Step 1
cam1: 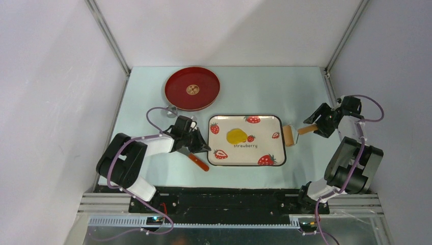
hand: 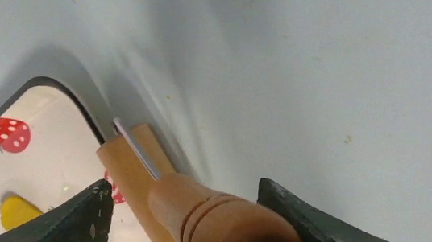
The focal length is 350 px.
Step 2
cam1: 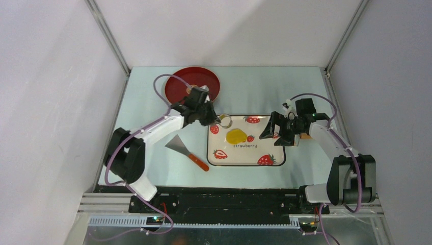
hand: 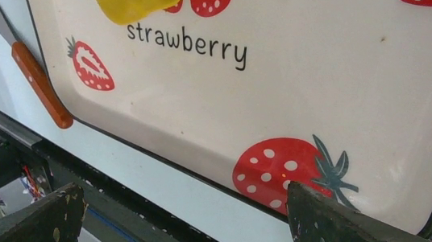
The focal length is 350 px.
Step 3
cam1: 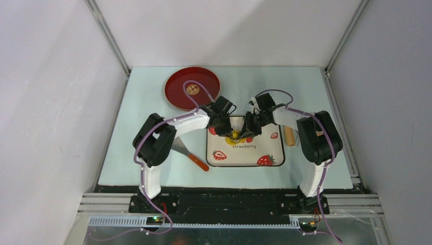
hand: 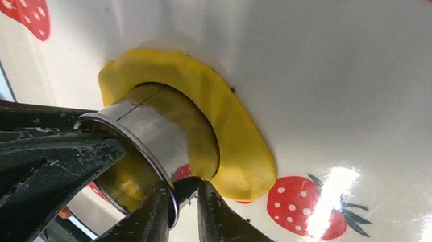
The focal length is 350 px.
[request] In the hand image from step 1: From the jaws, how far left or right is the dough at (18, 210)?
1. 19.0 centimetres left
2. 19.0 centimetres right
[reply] 1. 19.0 centimetres left
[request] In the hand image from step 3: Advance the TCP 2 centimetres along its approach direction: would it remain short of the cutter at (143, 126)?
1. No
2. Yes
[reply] 1. No
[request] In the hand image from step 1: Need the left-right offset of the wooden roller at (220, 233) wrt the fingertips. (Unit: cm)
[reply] 0.9 centimetres right
